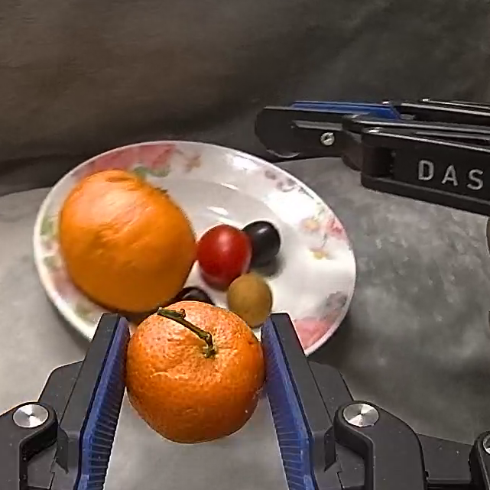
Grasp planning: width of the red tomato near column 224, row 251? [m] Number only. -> 0.032
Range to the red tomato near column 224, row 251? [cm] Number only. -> 25.3
